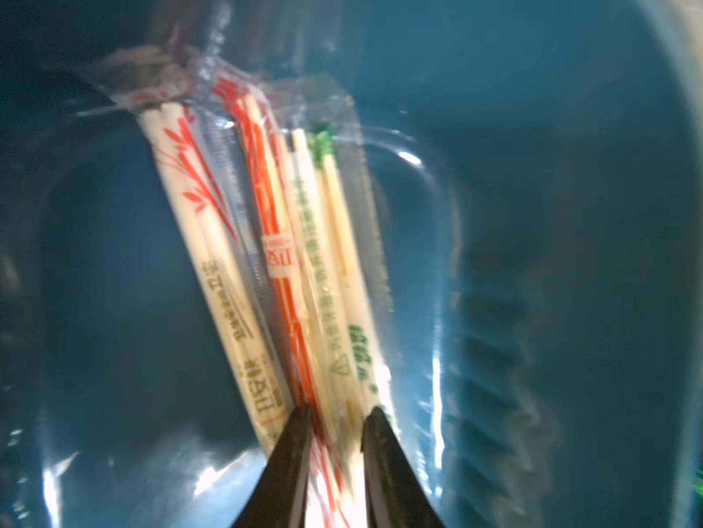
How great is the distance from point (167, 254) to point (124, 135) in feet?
0.104

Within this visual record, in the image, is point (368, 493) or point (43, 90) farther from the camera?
point (368, 493)

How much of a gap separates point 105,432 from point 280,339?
5.6 centimetres

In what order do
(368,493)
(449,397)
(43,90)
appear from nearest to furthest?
(43,90) < (368,493) < (449,397)

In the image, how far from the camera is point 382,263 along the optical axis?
10.6cm

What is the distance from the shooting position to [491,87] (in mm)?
65

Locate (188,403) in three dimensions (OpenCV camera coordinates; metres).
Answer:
(-0.052, 0.041, 0.091)

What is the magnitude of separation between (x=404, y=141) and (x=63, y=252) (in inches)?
4.05

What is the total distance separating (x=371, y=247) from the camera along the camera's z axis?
103mm

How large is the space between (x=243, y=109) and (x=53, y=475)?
0.366 ft

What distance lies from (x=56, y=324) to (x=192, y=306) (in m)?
0.035

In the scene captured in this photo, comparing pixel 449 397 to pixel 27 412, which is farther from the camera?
pixel 449 397

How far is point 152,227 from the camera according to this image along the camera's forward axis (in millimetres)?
81

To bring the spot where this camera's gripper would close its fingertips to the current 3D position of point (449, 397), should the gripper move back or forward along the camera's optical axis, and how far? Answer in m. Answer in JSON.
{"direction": "forward", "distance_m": 0.026}

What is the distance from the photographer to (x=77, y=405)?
0.080 metres

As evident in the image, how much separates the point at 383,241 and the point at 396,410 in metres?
0.061

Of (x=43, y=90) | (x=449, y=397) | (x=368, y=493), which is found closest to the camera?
(x=43, y=90)

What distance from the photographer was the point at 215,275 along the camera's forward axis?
0.085 metres

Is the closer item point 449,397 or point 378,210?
point 378,210

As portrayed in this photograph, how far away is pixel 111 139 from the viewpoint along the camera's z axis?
73mm

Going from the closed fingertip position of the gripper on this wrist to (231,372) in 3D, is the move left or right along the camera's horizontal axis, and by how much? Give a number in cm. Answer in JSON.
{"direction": "left", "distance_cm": 3.2}

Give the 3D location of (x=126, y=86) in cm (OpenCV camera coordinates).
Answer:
(-5.6, -4.1, 6.8)

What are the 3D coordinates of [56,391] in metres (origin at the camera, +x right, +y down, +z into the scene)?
(-0.083, 0.033, 0.077)

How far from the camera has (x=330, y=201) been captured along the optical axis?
0.093 m

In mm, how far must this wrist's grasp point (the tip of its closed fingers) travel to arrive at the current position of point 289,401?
15

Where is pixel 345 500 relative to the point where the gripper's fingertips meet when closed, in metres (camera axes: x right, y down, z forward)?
(0.004, 0.027, 0.006)

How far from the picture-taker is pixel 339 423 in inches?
3.94
